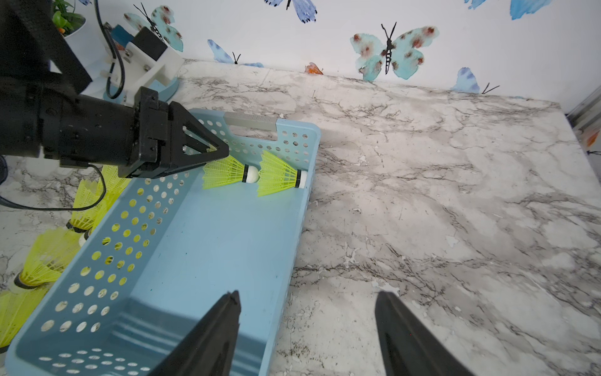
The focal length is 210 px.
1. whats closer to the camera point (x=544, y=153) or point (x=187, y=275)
point (x=187, y=275)
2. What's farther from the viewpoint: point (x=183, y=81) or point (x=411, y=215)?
point (x=183, y=81)
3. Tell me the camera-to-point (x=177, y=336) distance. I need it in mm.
237 mm
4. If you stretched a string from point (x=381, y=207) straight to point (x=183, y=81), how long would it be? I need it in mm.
509 mm
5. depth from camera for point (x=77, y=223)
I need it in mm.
283 mm
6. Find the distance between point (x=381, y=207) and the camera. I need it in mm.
308 mm
